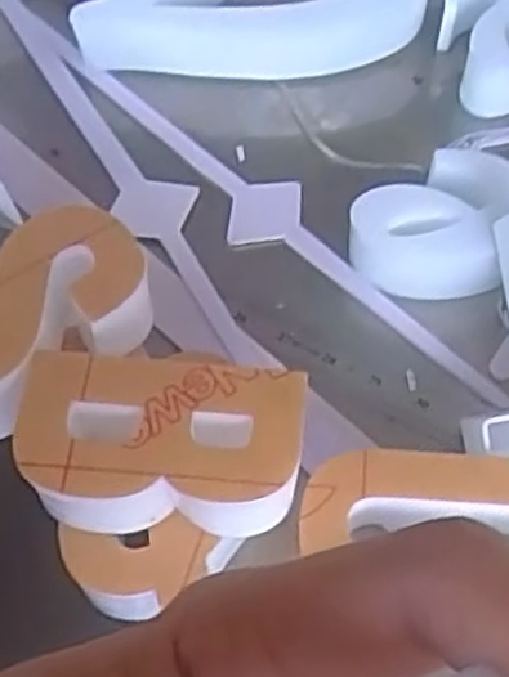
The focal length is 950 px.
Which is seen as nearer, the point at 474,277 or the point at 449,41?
the point at 474,277

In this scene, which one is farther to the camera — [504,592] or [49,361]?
[49,361]

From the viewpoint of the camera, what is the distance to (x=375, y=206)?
472 millimetres

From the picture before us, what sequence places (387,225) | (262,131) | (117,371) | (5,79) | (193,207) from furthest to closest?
1. (5,79)
2. (262,131)
3. (193,207)
4. (387,225)
5. (117,371)

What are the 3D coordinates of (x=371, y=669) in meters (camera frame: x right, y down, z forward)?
(0.015, 0.043, 0.124)

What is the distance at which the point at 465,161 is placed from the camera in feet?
1.572

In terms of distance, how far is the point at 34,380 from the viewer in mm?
385

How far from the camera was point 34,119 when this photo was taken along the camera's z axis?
0.665m

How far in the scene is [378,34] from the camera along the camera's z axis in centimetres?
55.3

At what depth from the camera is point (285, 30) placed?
539 millimetres

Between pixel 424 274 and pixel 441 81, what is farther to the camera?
pixel 441 81

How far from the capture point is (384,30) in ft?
1.814

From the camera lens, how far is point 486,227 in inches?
18.18

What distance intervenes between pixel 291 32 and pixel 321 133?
0.061m

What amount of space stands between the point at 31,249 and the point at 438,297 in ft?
0.681

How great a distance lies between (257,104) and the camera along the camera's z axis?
1.860 feet

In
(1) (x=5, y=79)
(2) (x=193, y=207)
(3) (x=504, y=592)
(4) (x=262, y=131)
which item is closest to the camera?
(3) (x=504, y=592)

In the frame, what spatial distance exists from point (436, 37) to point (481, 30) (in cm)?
3.9

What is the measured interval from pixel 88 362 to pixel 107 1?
0.247 meters

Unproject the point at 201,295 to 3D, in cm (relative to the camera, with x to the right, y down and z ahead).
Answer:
(-2.7, -2.2, 48.5)

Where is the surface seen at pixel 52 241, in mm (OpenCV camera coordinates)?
(-86, -42, 411)

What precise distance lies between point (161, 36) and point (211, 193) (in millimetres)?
100

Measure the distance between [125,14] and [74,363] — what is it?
0.804ft
